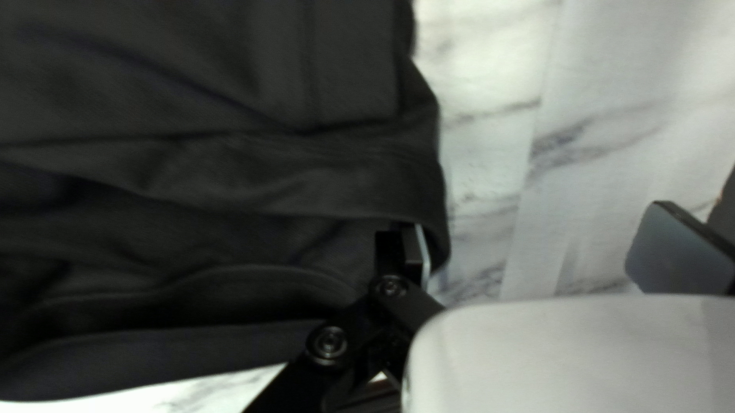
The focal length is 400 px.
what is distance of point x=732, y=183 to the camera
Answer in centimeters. 26.6 cm
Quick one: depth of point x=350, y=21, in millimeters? 139 mm
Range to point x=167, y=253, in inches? 6.5 in
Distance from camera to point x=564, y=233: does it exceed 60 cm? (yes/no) no
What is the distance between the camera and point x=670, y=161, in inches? 9.4 in
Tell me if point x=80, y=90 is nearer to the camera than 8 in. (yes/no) yes
